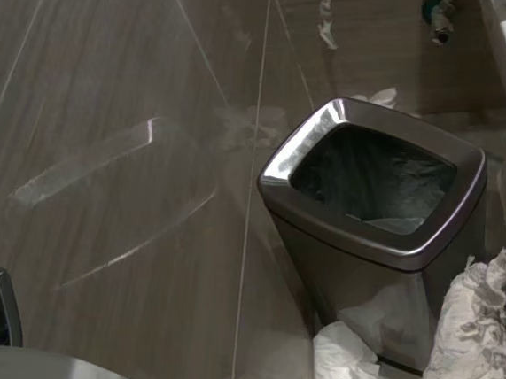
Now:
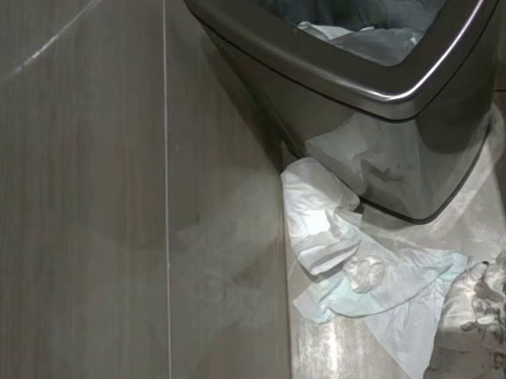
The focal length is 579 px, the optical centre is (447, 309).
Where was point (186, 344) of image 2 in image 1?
out of view
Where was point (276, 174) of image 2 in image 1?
[310, 338]
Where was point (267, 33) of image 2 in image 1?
[318, 217]
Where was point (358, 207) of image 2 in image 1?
[376, 362]
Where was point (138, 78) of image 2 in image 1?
[229, 243]
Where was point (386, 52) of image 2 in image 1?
[402, 229]
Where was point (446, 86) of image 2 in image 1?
[444, 250]
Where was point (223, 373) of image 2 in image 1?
out of view
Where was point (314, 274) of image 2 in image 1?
out of view
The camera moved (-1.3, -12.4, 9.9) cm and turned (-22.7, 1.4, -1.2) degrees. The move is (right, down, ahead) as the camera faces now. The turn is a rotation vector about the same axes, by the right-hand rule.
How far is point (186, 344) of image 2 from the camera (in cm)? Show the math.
In image 1: out of view, so can't triangulate
Depth by eye ≈ 40.8 cm
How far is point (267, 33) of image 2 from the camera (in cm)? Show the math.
In image 1: (318, 217)
Lens distortion: small
Corrected for the turn = (318, 217) rotated by (22.7, -1.4, 1.2) degrees = (286, -54)
Disparity in y = -54 - 33 = -87 px
Pixels from centre = -54 - 309 = -363 px
Depth = (focal length × move down - pixels from centre × move ahead) / disparity = (579 × (-12.4) - (-363) × 9.9) / (-87) = (-7179.6 - (-3593.7)) / (-87) = -3585.9 / (-87) = 41.2 cm
